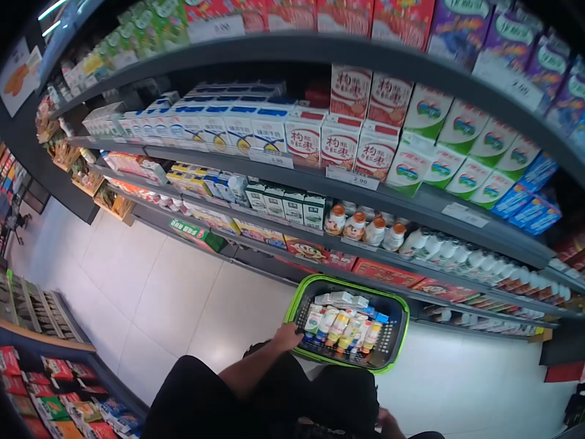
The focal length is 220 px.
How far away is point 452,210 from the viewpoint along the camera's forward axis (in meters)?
0.345

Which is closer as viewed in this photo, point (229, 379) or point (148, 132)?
point (229, 379)

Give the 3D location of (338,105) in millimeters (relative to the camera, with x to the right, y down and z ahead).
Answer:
(77, -199, 349)

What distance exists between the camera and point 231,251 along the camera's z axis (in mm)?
1411

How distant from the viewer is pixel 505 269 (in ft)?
1.423

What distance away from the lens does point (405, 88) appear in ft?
0.902

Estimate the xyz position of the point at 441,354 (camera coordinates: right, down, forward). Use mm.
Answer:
(994, 913, 1058)

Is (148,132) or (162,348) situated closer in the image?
(148,132)

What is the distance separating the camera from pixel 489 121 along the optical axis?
0.227 metres

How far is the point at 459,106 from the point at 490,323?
1.338 meters

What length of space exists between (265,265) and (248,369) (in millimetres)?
925

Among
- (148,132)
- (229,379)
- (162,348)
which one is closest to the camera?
(229,379)

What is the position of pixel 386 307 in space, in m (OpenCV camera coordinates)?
(0.480, 0.452, 1.011)

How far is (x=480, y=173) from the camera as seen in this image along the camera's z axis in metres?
0.308

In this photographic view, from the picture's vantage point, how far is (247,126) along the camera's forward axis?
40.0 centimetres

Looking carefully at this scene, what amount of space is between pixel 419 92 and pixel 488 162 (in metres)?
0.186

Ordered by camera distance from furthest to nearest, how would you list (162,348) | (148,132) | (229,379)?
(162,348)
(148,132)
(229,379)

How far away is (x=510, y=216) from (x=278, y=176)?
616 millimetres

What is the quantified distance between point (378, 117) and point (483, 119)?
18.9cm

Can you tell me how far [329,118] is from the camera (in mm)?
361

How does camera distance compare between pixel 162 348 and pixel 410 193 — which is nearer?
pixel 410 193

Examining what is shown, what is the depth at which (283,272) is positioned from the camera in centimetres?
135.2

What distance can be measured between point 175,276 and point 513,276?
1822mm
